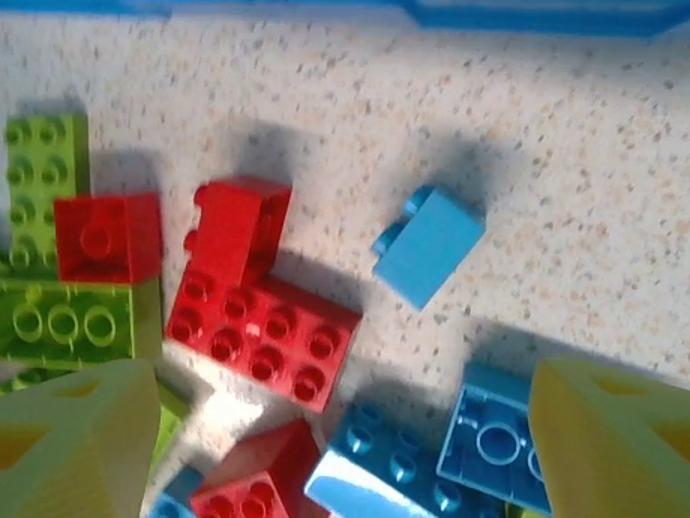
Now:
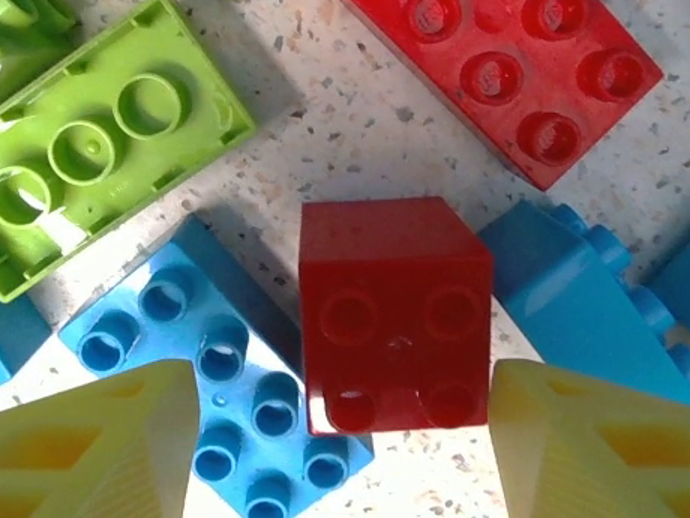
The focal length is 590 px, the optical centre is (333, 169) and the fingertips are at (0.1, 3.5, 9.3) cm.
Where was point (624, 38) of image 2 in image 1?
[321, 322]
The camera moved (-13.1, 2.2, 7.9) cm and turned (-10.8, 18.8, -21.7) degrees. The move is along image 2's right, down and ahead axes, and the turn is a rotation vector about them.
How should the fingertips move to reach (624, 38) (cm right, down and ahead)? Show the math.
Same point in image 1: (321, 322)
Lens distortion: small
Without the rotation = (321, 322) rotated by (10.8, -18.8, 21.7) degrees = (87, 163)
Shift in x = 87 - 624 = -537 px
Pixels from centre = 87 - 333 = -246 px
Depth = (focal length × move right - pixels from centre × move ahead) / shift = (590 × (-13.1) - (-246) × 7.9) / (-537) = (-7729 - (-1943.4)) / (-537) = -5785.6 / (-537) = 10.8 cm
Right of the camera = (x - centre x) × depth / focal length = (624 - 333) × 10.8 / 590 = 5.3 cm
Down from the camera = (y - centre y) × depth / focal length = (38 - 169) × 10.8 / 590 = -2.4 cm
From the fingertips = (right, down, depth) - fingertips = (5.3, -2.4, 10.8) - (0.1, 3.5, 9.3) = (5.2, -5.9, 1.5) cm
Between the fingers? no
